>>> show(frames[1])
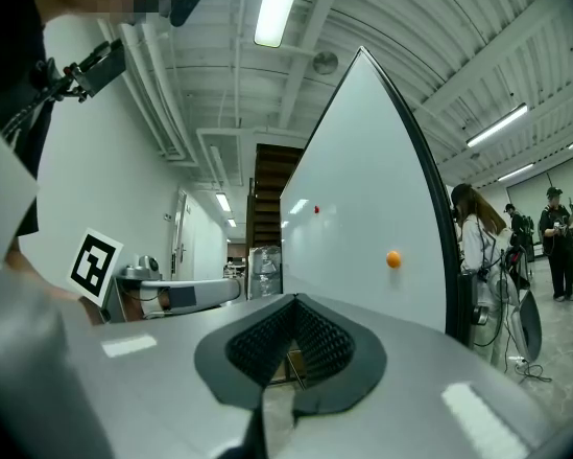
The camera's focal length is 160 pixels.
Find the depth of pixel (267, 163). Close to 7.4 ft.
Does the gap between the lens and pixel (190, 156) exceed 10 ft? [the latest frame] no
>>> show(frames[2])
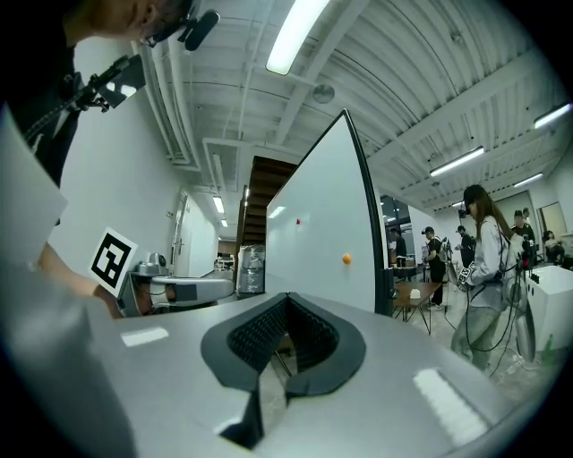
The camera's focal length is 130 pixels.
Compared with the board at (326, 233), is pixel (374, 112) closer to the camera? no
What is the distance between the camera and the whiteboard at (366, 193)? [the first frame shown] It's roughly 1.0 ft from the lens.
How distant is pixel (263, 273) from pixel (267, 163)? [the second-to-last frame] Estimated: 5.6 ft.
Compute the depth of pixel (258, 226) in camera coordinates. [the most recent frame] I'd estimate 10.9 ft.
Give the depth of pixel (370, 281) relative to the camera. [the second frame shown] The camera is 1.0 ft from pixel (370, 281).
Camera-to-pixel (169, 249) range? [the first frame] 7.3 ft or so.
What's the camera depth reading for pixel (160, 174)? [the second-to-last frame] Around 5.9 ft.
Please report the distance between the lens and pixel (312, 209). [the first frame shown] About 2.0 ft.
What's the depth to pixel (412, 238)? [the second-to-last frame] About 0.7 ft.
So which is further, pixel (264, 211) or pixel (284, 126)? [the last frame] Pixel (264, 211) is deeper.
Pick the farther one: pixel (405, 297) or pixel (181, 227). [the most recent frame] The more distant is pixel (181, 227).
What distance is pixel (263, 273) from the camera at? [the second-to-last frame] Roughly 8.1 ft from the viewpoint.
